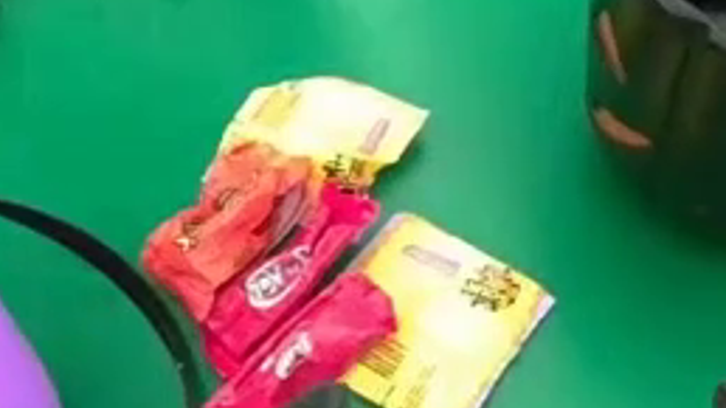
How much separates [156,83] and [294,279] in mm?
144

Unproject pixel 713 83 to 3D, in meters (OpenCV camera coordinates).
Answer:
(0.109, -0.038, 0.279)

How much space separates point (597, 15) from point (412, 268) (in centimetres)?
12.4

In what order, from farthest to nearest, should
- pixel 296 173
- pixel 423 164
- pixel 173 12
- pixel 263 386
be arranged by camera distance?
pixel 173 12
pixel 423 164
pixel 296 173
pixel 263 386

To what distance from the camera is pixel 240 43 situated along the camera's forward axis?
1.516 ft

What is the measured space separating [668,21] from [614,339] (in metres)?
0.138

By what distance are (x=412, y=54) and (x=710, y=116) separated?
0.604 ft

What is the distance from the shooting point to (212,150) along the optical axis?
0.427m

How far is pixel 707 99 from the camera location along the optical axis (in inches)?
11.34

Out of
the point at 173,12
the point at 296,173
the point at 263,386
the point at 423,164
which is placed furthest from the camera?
the point at 173,12

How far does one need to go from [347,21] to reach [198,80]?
0.079 m

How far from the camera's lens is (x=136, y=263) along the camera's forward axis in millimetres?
398

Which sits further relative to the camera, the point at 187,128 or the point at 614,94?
the point at 187,128

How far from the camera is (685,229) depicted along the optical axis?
37.2 centimetres

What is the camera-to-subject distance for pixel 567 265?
0.378 meters

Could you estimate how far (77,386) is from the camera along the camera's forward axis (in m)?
0.370

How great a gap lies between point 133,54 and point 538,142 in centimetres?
20.2

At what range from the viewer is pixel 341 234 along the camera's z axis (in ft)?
1.207

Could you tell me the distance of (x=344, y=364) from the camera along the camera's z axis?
34.6cm

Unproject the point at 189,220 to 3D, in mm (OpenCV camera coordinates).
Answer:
(-69, 7, 380)

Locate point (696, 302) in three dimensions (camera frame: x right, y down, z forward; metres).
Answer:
(0.137, 0.040, 0.363)

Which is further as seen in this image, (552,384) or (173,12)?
(173,12)

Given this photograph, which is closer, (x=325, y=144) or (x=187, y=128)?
(x=325, y=144)
